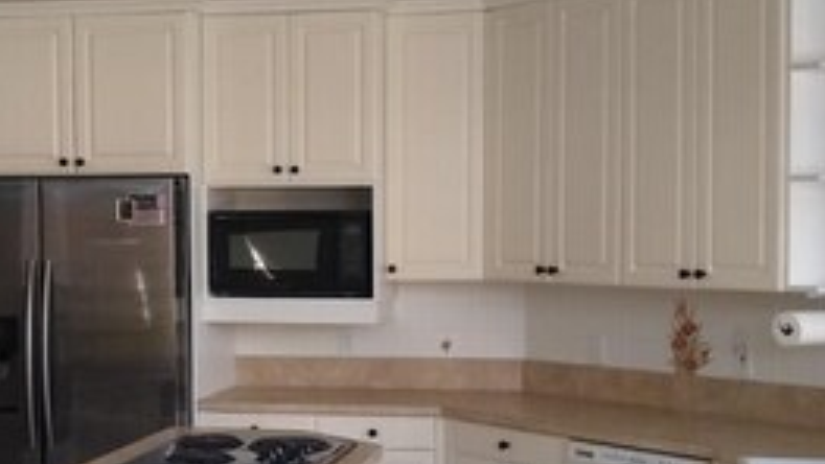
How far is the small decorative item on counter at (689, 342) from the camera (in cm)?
534.4
